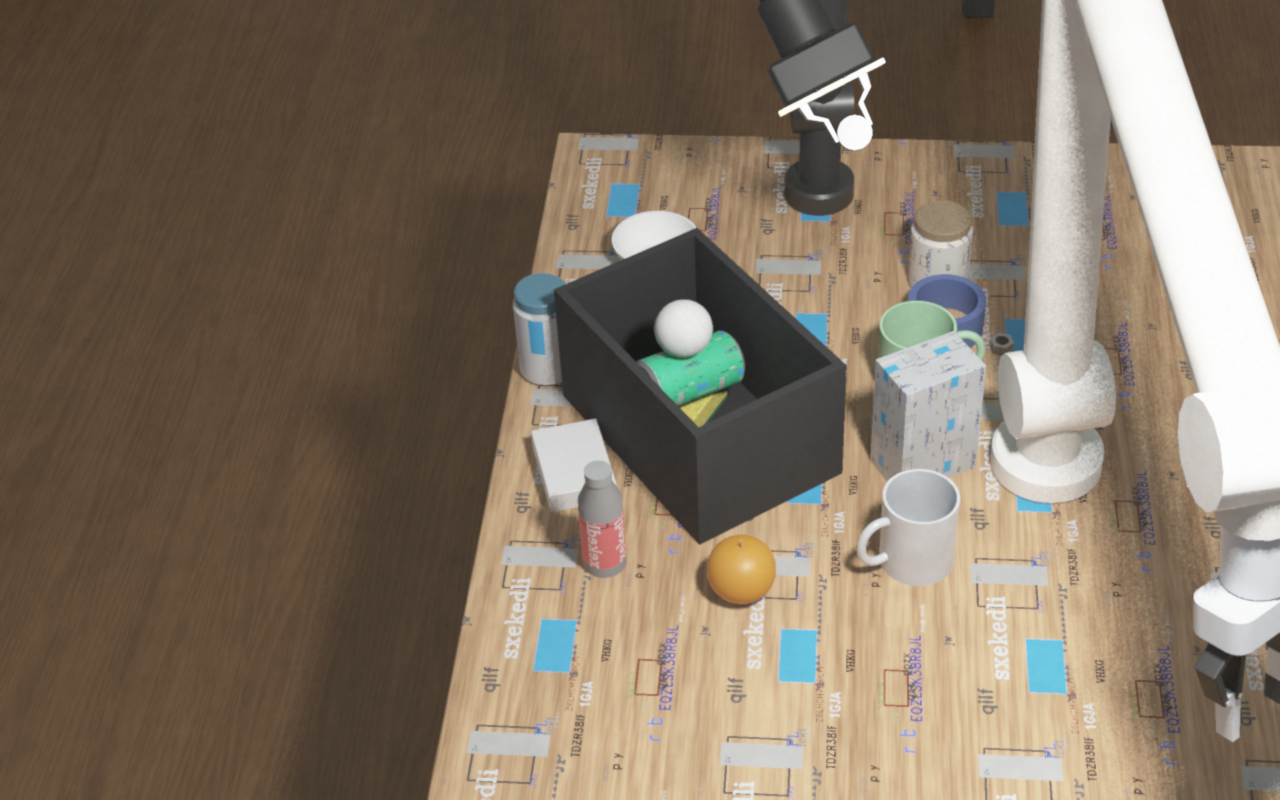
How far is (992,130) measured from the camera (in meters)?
3.885

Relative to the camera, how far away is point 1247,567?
1691 mm

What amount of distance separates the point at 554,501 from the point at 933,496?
1.410 ft

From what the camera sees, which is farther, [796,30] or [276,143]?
[276,143]

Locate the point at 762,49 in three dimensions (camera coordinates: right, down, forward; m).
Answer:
(0.248, -0.710, 4.118)

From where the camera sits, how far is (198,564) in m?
3.145

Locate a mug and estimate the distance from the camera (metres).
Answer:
(913, 541), 2.187 metres

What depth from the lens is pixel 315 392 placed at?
3.422m

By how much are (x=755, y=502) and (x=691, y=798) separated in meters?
0.394

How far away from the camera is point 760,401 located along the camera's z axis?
2.211 meters

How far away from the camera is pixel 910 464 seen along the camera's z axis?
7.557ft

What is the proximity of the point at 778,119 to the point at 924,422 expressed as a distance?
1767 millimetres

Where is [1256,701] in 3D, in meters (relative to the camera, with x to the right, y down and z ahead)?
(0.637, 0.311, 2.100)

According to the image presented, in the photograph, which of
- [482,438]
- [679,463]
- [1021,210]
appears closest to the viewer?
[679,463]

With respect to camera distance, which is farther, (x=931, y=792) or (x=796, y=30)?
(x=796, y=30)

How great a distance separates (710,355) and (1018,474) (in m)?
0.378

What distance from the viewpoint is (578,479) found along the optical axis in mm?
2336

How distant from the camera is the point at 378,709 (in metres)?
2.924
